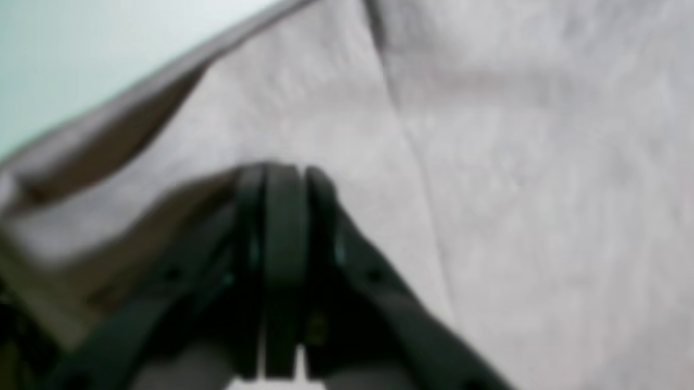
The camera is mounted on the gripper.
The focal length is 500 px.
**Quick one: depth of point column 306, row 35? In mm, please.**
128 millimetres.

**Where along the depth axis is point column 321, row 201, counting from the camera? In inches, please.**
4.2 inches.

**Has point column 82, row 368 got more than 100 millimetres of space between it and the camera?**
Nope.

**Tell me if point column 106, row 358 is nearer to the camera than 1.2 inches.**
Nope.

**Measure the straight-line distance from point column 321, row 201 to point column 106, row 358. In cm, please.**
5.4 centimetres.

